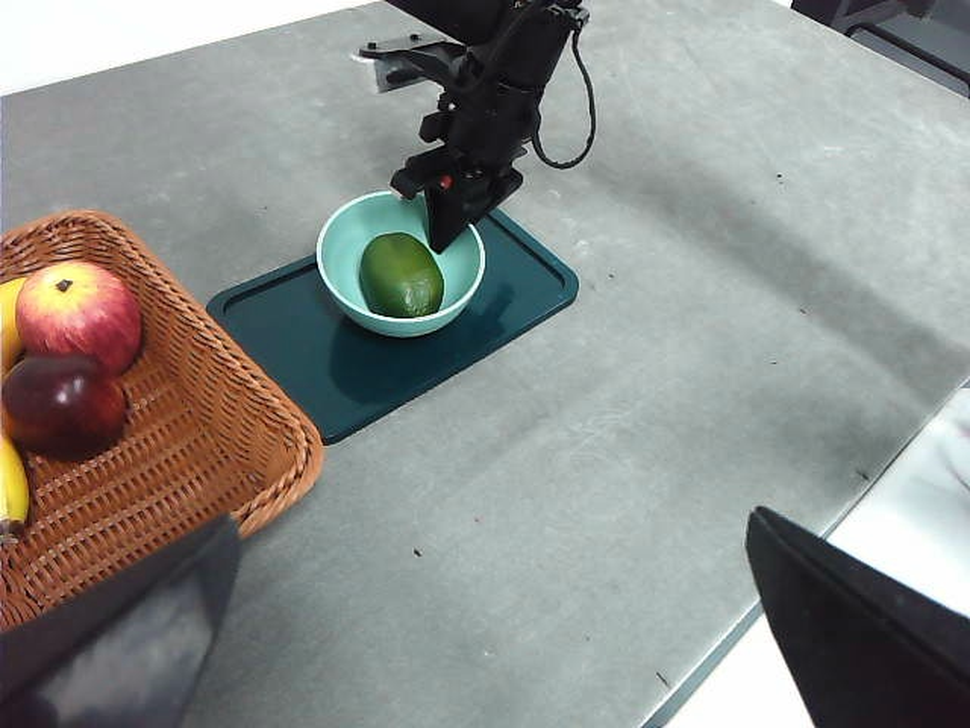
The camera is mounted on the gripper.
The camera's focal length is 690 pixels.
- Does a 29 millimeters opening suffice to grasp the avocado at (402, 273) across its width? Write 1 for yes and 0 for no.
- 0
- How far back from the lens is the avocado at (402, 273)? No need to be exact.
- 49 centimeters
